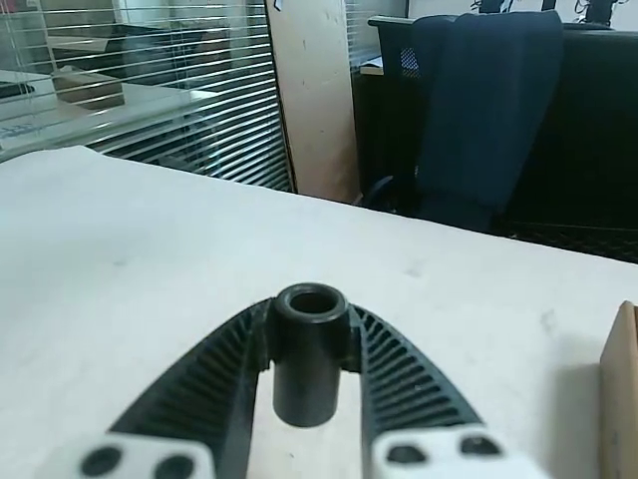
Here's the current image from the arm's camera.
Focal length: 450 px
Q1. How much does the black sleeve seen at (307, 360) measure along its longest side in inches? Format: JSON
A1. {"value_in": 1.7}

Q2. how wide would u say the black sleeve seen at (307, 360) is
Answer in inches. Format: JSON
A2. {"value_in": 0.9}

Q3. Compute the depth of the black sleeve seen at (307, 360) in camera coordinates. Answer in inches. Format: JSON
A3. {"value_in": 4.9}

